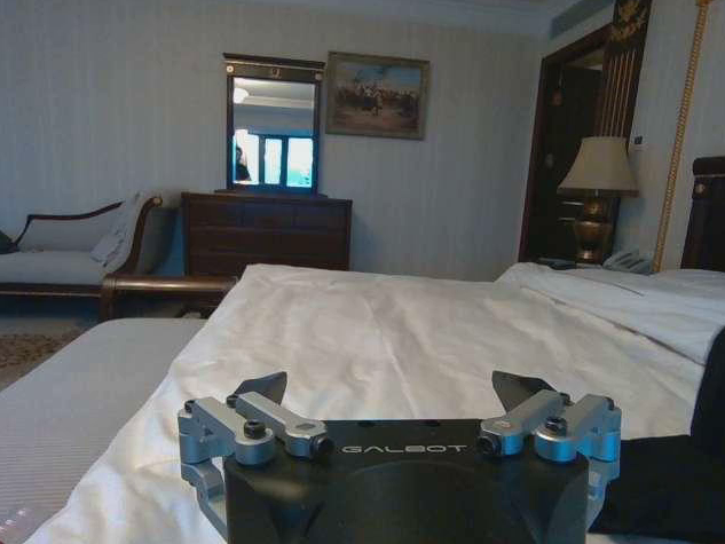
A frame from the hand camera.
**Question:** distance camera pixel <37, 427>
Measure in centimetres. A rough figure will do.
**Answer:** 89 centimetres

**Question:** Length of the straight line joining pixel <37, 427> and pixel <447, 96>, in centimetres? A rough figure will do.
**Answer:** 352 centimetres

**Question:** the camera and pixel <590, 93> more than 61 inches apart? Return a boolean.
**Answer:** true

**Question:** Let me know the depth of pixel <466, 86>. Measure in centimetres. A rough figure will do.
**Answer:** 367 centimetres

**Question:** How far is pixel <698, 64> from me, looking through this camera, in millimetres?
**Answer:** 2235 millimetres

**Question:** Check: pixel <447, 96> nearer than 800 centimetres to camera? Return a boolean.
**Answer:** true

